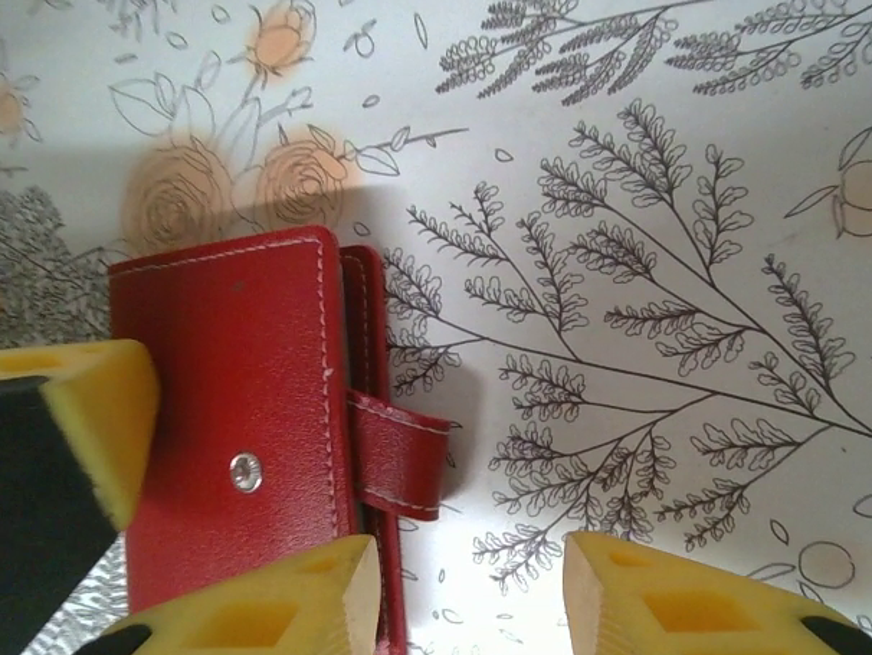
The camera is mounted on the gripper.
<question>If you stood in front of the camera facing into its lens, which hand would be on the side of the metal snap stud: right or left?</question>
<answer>Right.</answer>
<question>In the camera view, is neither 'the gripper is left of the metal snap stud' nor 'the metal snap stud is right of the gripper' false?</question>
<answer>No.</answer>
